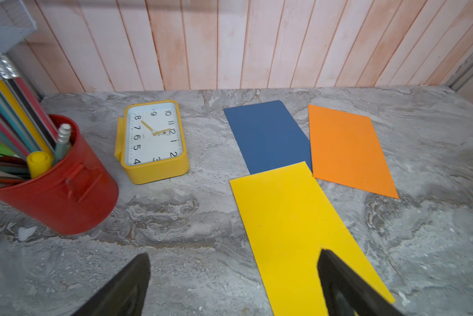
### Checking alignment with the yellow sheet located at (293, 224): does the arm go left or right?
right

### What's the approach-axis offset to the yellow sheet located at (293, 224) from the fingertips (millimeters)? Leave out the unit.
141

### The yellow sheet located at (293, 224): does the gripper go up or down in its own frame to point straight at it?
down

